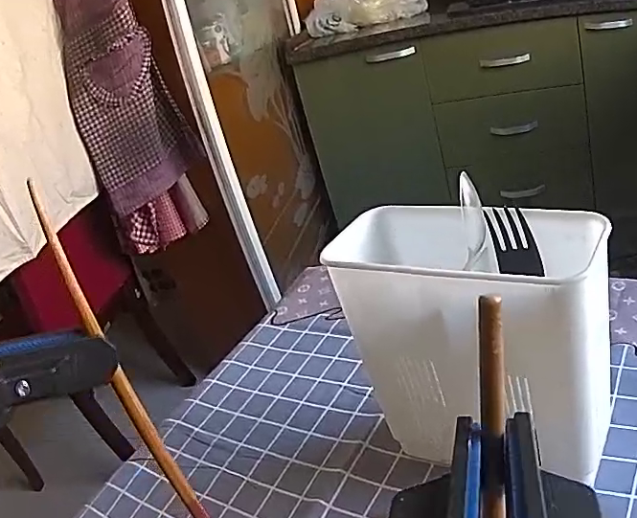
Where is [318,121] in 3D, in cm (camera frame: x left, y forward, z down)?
(1.2, 185.5, -43.6)

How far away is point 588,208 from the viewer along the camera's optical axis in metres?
1.791

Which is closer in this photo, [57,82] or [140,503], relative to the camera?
[140,503]

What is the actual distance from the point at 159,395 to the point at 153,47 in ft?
3.460

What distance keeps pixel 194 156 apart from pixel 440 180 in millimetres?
845

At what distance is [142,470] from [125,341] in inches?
72.07

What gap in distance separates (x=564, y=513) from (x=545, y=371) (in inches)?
7.64

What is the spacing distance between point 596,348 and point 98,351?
0.220 metres

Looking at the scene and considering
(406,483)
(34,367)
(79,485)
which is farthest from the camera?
(79,485)

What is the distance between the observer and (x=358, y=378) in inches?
18.36

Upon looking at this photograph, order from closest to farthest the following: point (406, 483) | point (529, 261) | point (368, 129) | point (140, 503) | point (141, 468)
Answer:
point (529, 261)
point (406, 483)
point (140, 503)
point (141, 468)
point (368, 129)

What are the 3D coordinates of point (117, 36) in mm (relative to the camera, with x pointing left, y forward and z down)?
(474, 1205, -485)

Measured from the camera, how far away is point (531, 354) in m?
0.260

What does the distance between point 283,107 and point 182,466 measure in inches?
57.72

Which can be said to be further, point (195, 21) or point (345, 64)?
point (345, 64)

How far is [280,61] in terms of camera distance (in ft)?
5.816

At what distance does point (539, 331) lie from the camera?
9.82 inches

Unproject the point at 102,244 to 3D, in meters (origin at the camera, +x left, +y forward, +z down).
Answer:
(0.589, 1.516, -0.044)

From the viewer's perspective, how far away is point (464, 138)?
177.1 cm

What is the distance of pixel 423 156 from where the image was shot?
183.8cm

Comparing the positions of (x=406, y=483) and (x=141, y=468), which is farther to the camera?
(x=141, y=468)

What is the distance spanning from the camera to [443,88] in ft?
5.585

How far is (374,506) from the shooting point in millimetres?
350
